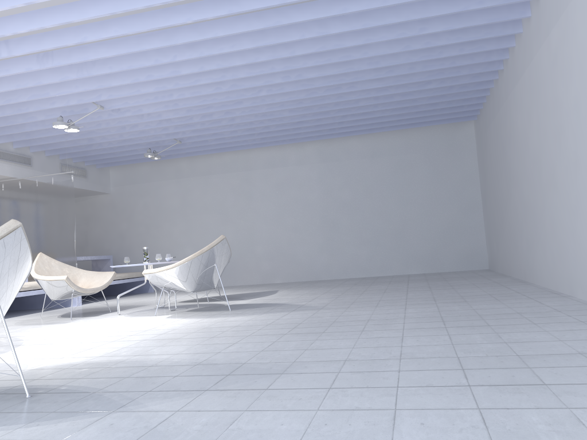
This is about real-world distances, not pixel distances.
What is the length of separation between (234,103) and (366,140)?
324 centimetres

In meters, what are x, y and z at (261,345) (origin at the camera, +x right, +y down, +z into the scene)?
(-0.19, 0.73, 2.94)

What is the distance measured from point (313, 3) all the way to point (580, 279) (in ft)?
10.0

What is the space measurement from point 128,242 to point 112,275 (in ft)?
13.9

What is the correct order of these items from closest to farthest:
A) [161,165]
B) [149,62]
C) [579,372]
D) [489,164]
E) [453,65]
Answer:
[579,372], [149,62], [453,65], [489,164], [161,165]

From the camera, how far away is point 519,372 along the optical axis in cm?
193

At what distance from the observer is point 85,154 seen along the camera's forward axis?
8686 mm

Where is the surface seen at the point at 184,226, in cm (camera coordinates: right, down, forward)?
(-210, 12, 982)

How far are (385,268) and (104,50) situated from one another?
593 cm

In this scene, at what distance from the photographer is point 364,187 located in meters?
9.07

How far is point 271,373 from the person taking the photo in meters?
2.22

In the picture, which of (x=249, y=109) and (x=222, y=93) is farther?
(x=249, y=109)

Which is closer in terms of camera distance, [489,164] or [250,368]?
[250,368]

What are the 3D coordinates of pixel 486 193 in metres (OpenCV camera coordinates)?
(3.05, -0.42, 8.03)

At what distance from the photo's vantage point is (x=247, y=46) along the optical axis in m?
4.74

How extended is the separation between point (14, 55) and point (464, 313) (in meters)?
4.35

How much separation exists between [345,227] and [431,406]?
7536 mm

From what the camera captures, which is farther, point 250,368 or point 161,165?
point 161,165

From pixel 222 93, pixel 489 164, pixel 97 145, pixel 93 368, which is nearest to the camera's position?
pixel 93 368

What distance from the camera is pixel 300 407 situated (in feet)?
5.59

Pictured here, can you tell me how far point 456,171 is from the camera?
8730 millimetres

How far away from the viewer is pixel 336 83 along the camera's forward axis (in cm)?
596

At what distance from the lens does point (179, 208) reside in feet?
32.4
